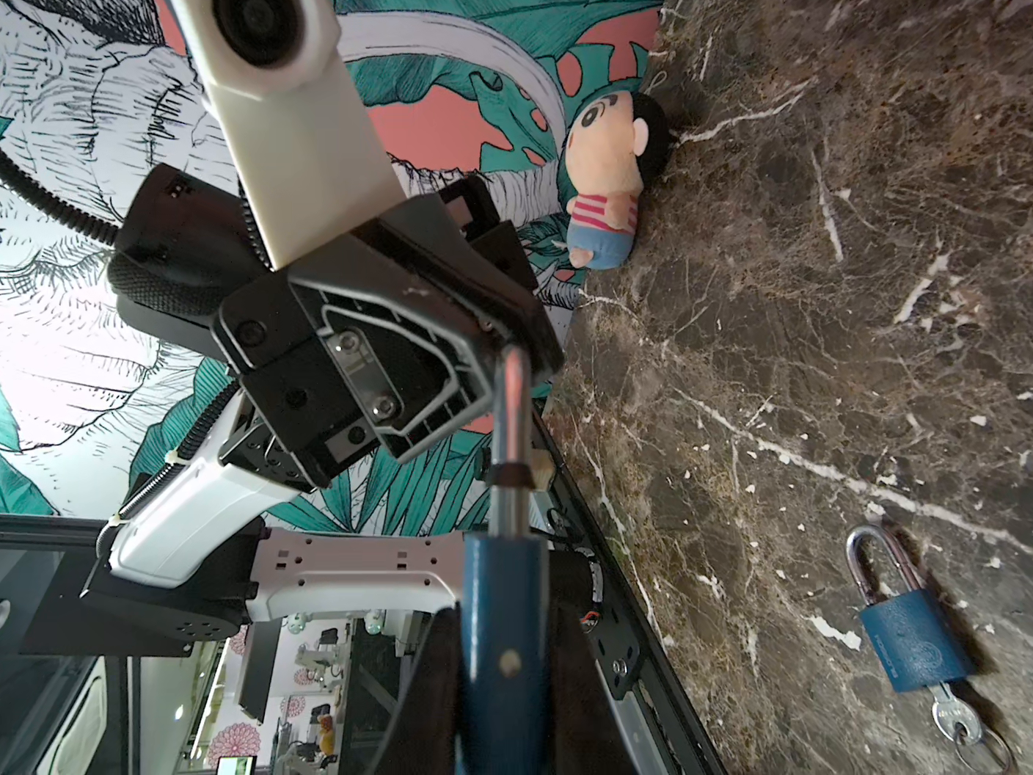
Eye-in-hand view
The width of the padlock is 36 millimetres.
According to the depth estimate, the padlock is 230 millimetres from the camera.
